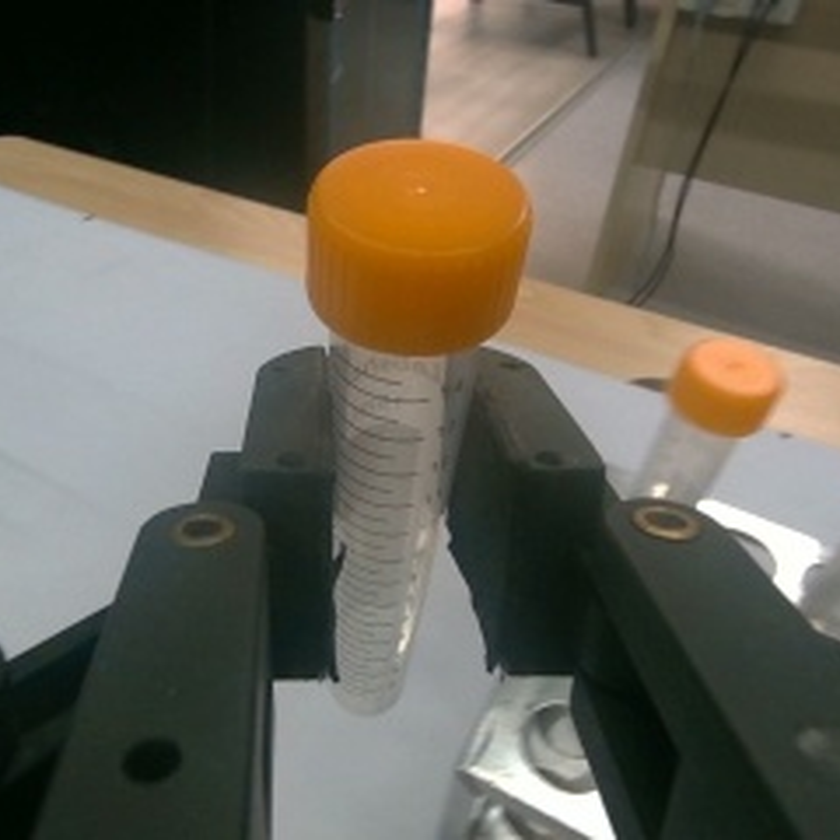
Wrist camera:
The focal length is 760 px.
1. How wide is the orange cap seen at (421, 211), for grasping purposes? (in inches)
around 0.7 inches
